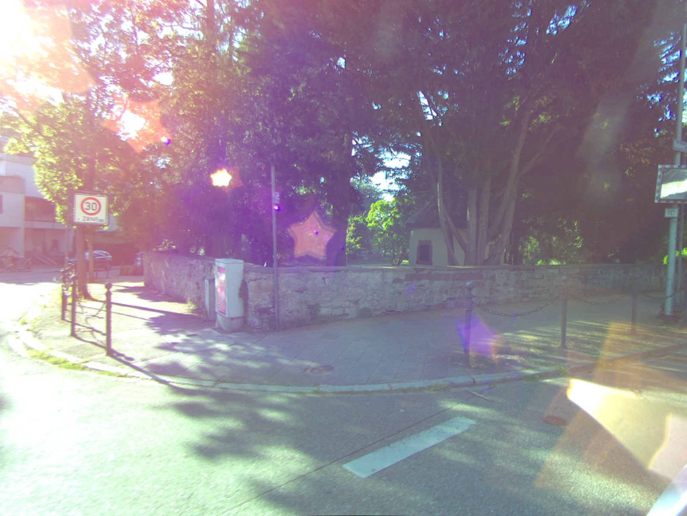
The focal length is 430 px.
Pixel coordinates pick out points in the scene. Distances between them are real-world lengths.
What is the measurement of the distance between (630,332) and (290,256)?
5191 centimetres

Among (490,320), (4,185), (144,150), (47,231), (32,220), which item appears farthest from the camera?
(47,231)

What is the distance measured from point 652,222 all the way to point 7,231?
152ft

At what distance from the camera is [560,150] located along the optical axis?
1216 cm

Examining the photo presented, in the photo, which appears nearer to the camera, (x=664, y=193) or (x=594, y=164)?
(x=664, y=193)

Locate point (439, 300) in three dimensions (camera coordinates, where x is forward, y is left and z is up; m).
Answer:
(9.54, -2.16, -0.93)

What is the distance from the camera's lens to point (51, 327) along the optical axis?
8.50m

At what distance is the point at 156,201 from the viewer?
50.4 feet

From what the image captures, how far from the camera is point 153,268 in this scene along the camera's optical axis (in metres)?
17.1

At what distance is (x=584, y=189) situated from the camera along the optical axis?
60.0 feet

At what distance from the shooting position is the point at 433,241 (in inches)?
643

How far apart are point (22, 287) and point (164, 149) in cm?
1176

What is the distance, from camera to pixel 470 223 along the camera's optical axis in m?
11.2

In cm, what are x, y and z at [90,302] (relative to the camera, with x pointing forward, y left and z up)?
(1264, 735, -124)

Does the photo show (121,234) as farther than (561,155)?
Yes

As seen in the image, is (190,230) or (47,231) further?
(47,231)

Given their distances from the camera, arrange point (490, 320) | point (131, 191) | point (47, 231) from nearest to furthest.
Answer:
point (490, 320) < point (131, 191) < point (47, 231)

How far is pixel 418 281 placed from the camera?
9.23 m

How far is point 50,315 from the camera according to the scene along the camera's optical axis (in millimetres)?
9912

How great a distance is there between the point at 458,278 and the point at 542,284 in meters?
3.01

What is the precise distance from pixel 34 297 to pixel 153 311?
321 inches

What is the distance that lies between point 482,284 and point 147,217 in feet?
33.8

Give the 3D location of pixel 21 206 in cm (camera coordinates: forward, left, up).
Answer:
(3733, 2752, 428)
